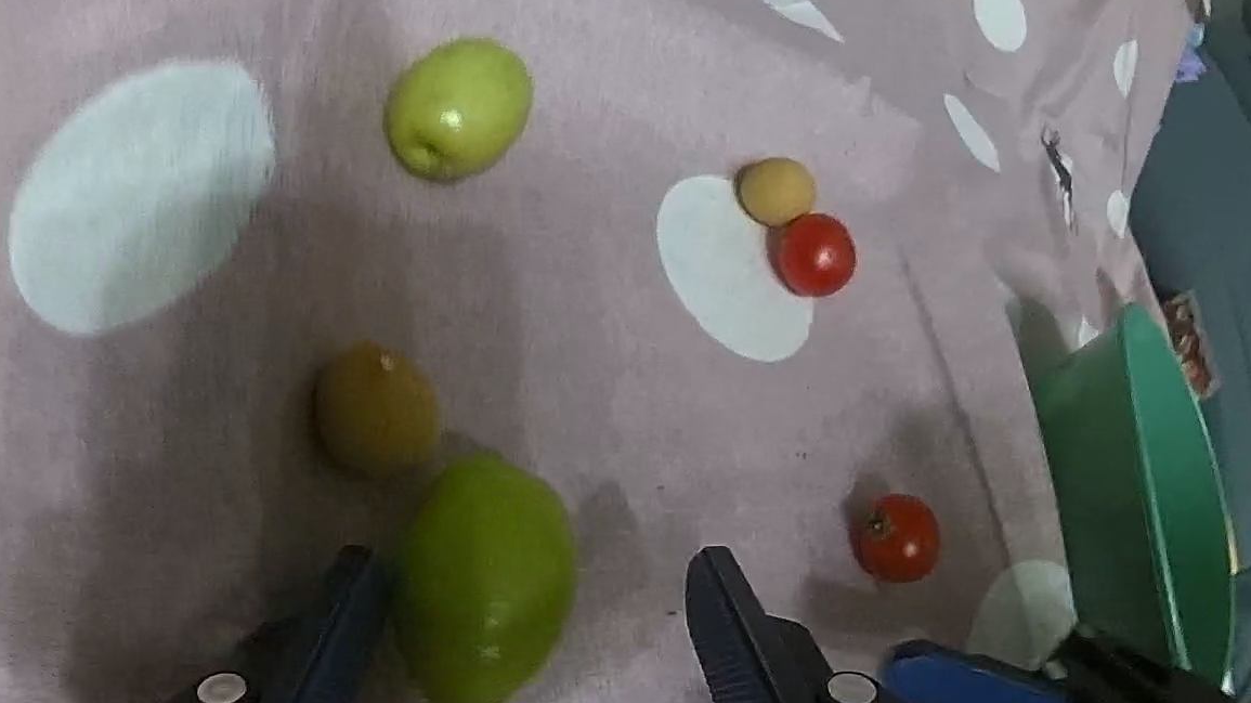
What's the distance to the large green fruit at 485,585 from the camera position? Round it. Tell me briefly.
In this image, the depth of the large green fruit at 485,585 is roughly 11 cm.
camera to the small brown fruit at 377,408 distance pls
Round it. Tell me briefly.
In camera coordinates, the small brown fruit at 377,408 has a depth of 13 cm.
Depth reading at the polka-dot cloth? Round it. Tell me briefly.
From the lens, the polka-dot cloth is about 16 cm away.
